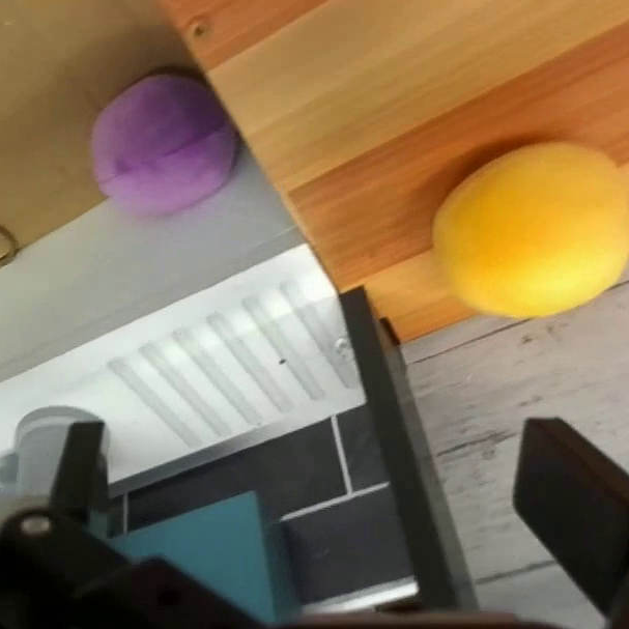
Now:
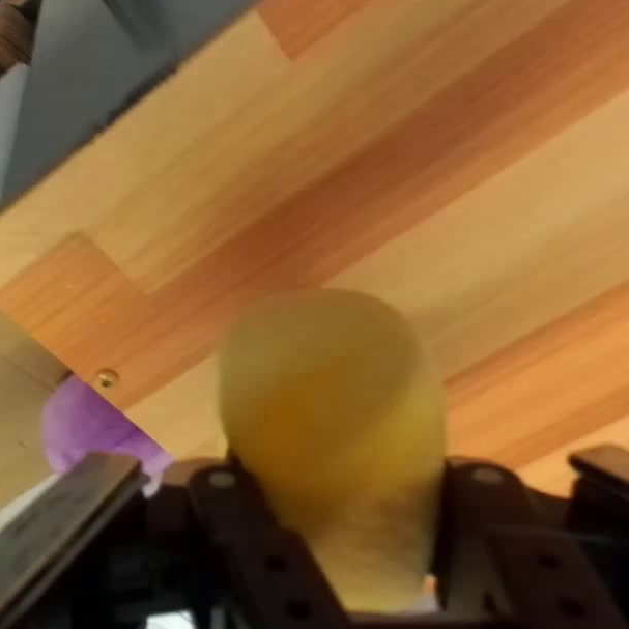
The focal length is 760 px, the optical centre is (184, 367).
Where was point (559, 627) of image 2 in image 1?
on the gripper
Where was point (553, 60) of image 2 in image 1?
out of view
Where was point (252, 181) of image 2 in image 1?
out of view
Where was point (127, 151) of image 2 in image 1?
out of view
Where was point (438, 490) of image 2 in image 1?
on the gripper
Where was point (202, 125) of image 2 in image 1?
out of view
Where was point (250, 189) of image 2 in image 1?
out of view
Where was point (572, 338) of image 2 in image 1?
out of view
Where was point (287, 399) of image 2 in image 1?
out of view
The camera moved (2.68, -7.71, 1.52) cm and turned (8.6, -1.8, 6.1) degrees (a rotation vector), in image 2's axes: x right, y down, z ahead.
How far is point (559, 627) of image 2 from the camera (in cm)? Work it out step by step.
In image 1: it moves with the camera, so can't triangulate
Depth by eye ≈ 8.6 cm
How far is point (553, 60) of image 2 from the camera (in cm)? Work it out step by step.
In image 1: out of view, so can't triangulate
Depth by eye ≈ 18.8 cm
